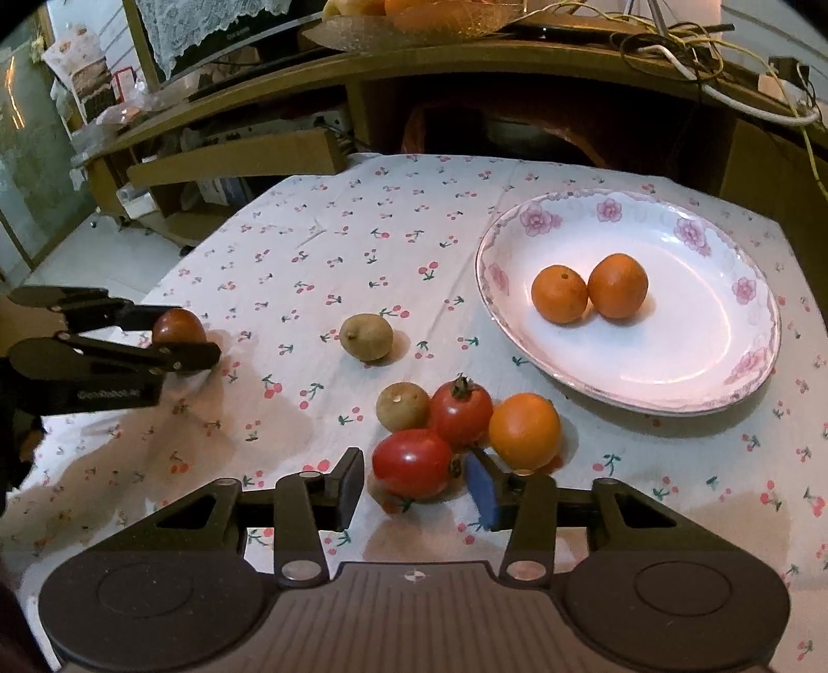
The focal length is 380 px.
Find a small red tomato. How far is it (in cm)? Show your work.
Location: (412, 461)
Edges: (412, 428), (412, 499)
Apparent span = 499 - 428 = 71 px
Real span ≈ 2.8 cm
Depth = focal length * real span / apparent span = 380 * 2.8 / 71 = 15.0 cm
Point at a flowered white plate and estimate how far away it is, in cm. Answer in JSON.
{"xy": [699, 347], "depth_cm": 16.7}
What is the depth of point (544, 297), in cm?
18.8
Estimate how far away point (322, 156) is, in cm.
38.1
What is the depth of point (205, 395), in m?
0.217
